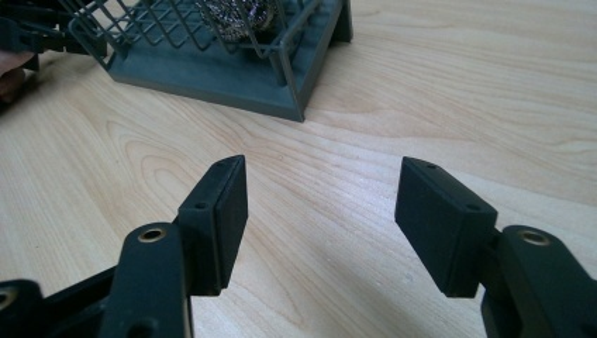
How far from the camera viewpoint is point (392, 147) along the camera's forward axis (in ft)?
0.60

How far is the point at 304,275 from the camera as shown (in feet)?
0.50

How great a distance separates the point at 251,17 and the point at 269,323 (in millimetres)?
172

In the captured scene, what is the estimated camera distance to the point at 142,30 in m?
0.30

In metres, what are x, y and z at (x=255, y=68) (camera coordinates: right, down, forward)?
(-0.031, -0.074, 0.226)

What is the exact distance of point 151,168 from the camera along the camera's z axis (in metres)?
0.23

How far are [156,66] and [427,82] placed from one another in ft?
0.74

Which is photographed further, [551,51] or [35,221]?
[35,221]

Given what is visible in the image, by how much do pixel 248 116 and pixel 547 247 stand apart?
197 mm

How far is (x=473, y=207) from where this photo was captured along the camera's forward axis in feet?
0.23

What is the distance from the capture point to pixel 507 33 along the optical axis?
0.21m

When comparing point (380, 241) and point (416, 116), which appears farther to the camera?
point (416, 116)

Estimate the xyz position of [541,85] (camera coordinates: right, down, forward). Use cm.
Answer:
(14.6, -5.0, 18.3)

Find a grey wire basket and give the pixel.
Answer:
(211, 66)

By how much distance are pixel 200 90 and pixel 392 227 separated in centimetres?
17.9

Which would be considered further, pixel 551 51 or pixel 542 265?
pixel 551 51

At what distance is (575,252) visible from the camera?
13.2 cm

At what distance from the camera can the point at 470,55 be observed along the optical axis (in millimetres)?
210

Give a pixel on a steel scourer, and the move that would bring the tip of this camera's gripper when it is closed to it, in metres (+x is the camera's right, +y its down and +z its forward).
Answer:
(235,16), offset (-0.047, -0.100, 0.073)
